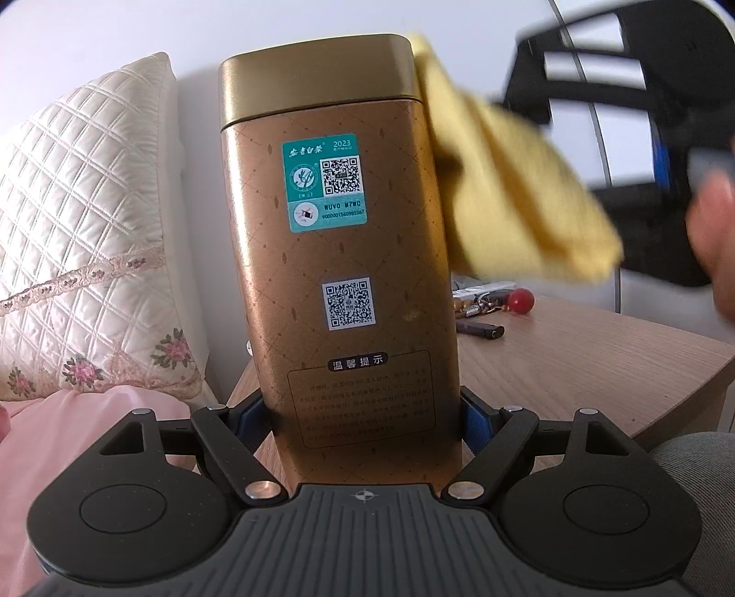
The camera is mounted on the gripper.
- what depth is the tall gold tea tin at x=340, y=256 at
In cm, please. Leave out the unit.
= 9.3
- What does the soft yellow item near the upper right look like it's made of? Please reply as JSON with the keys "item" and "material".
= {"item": "yellow cloth", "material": "fabric"}
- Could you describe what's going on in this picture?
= A tall bronze-coloured container with a gold lid and Chinese labels stands upright between the black jaws of a gripper. On the right, a second black device is holding a blurry yellow cloth against the container, with part of a hand visible at the edge. Behind them are a wood-look tabletop with a few small items on it and a white quilted cushion beside pink fabric.
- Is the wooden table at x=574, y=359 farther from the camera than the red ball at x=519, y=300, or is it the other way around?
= red ball
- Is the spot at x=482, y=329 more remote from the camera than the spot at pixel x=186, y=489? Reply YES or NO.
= YES.
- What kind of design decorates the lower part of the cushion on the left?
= Pink roses with green leaves
